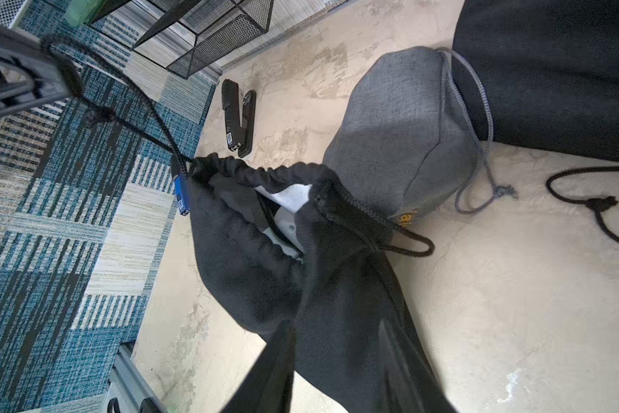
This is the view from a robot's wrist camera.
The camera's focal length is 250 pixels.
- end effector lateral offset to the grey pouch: 75 millimetres right
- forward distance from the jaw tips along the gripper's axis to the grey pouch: 156 millimetres
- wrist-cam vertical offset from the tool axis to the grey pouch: 27 millimetres up
